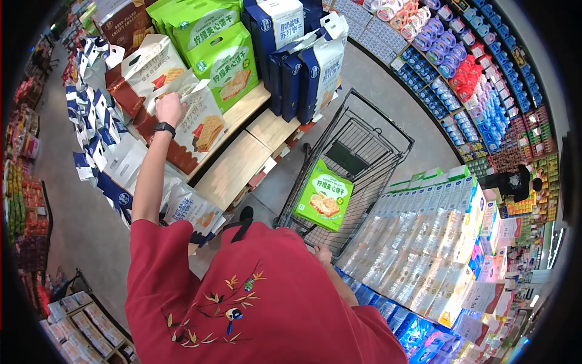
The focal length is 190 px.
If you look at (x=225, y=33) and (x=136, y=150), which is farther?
(x=225, y=33)

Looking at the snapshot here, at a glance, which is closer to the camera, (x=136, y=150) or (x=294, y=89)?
(x=136, y=150)

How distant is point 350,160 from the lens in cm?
115.9

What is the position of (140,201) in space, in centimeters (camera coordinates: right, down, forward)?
(-30.8, 4.5, 29.7)

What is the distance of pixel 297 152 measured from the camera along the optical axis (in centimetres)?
176.8

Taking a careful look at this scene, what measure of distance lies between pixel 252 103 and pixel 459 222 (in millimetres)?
1227

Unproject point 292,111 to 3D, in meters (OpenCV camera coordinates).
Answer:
(0.015, -0.348, 0.914)

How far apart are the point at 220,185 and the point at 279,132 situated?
0.411 meters

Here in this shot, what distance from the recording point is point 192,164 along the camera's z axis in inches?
27.79

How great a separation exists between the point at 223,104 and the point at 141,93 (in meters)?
0.390

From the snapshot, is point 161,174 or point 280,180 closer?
point 161,174

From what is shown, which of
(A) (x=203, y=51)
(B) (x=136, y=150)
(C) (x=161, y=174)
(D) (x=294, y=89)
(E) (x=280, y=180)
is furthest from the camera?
(E) (x=280, y=180)

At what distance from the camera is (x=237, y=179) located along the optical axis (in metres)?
0.898

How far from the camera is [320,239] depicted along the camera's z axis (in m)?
1.189

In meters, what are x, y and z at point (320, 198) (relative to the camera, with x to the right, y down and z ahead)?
(0.179, 0.102, 1.054)

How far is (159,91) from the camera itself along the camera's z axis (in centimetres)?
46.3

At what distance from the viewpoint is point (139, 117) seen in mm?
448

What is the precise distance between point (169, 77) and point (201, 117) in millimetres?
218

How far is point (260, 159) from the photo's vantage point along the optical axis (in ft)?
3.087

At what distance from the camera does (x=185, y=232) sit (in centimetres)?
31.7

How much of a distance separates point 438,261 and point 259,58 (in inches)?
48.28

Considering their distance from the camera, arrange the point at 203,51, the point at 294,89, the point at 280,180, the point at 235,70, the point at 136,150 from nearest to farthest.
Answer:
the point at 136,150
the point at 203,51
the point at 235,70
the point at 294,89
the point at 280,180

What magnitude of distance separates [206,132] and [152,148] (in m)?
0.359
